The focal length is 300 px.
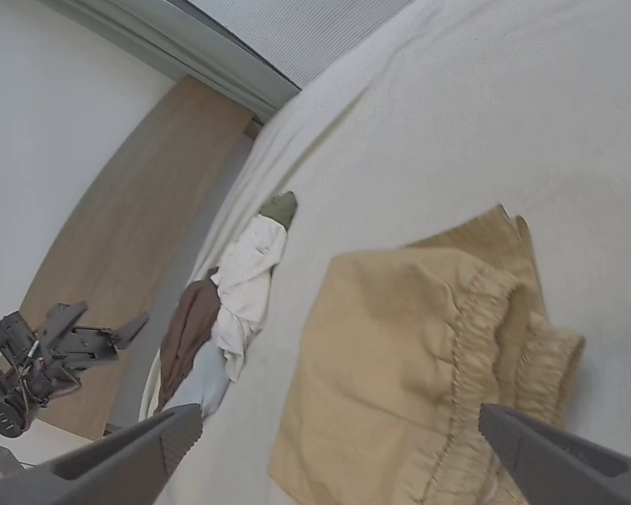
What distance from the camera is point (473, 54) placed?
0.361 metres

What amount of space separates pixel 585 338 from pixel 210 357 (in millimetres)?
537

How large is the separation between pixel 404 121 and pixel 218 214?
0.861 metres

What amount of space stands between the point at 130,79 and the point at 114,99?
0.147m

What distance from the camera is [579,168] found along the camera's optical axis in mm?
175

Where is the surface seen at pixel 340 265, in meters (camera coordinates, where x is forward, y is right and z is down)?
(0.304, 0.025, 0.013)

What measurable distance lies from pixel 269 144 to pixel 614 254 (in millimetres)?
1090

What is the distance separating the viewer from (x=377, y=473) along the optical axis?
150 millimetres

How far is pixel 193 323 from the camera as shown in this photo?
1.983 ft

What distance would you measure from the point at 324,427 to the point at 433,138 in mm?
339

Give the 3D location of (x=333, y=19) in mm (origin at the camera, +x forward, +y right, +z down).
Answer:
(1026, 56, -938)

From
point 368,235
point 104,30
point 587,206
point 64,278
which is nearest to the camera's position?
point 587,206

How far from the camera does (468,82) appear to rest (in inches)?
13.36

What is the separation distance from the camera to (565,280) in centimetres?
15.6

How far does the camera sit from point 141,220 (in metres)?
1.012

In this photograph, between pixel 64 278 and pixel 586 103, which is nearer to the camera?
pixel 586 103

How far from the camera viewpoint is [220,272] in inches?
26.73

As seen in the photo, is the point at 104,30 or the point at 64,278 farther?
the point at 104,30

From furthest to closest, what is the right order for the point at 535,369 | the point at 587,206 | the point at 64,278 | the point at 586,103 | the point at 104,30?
1. the point at 104,30
2. the point at 64,278
3. the point at 586,103
4. the point at 587,206
5. the point at 535,369

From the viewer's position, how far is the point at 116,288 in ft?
2.974

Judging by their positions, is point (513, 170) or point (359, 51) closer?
point (513, 170)

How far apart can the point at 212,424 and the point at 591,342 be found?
0.514 m

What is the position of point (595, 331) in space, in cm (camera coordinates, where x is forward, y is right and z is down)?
(12.8, 16.4, 4.6)
